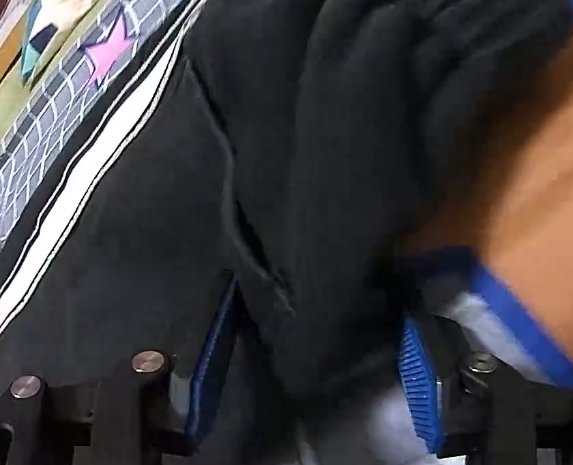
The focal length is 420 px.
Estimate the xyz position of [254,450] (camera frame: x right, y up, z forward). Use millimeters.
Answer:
(-12, -74, 128)

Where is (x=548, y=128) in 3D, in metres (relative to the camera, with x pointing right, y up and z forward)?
(0.079, 0.029, 0.107)

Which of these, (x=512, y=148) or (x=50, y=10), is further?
(x=50, y=10)

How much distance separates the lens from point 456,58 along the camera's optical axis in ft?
0.32

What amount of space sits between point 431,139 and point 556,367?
2.68 inches

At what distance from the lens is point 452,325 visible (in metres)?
0.09

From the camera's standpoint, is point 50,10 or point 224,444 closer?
point 224,444

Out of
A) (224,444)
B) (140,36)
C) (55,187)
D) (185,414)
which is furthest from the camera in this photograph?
(140,36)

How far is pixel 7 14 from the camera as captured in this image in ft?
5.27

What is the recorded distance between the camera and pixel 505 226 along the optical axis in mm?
107

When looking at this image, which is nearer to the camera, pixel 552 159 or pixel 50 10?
pixel 552 159

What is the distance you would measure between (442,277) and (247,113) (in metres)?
0.09

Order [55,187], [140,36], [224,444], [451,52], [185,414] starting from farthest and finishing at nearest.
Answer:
[140,36] > [55,187] > [224,444] > [451,52] > [185,414]

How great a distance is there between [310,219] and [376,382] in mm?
51

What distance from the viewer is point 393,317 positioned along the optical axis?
0.11 metres

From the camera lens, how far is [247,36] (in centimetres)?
13.7

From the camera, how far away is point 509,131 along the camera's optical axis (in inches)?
4.55

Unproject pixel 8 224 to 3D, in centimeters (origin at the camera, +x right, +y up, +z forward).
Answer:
(-33.4, -0.2, 42.8)

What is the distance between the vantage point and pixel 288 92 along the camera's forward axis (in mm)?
131

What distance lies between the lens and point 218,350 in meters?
0.09

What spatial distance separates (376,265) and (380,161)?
0.03m

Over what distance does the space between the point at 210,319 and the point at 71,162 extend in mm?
240

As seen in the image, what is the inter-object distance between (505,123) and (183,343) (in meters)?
0.11
